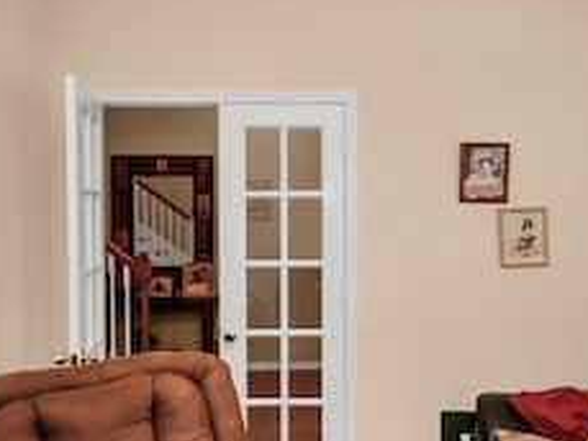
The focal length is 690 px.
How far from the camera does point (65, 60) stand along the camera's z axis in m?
3.29

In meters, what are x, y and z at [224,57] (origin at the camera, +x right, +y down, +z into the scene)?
(-0.31, -0.76, 3.28)

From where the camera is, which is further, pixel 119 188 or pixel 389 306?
pixel 119 188

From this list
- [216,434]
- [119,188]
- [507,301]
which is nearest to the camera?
[216,434]

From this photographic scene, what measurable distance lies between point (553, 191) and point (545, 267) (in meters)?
0.37

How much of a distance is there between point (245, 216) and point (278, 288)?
383 millimetres

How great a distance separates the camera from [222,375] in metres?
2.19

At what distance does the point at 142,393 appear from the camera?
6.75 feet

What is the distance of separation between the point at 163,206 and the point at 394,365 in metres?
2.86

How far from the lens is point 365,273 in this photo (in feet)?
10.7

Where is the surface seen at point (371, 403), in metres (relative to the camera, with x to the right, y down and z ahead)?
(0.38, 0.88, 3.27)

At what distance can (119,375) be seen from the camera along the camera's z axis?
6.84ft

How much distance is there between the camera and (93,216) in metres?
2.79

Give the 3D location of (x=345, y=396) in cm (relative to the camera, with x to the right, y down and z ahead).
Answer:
(26, 85, 330)

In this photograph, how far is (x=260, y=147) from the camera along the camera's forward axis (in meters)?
3.33

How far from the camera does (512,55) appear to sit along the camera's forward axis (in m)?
3.22

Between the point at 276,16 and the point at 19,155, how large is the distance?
1.29 m

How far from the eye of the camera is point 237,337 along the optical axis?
3.35 meters

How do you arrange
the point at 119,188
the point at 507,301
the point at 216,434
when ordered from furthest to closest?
the point at 119,188 > the point at 507,301 > the point at 216,434

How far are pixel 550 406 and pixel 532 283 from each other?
2.33 ft

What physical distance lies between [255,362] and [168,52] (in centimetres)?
153

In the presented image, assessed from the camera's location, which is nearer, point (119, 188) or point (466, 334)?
point (466, 334)
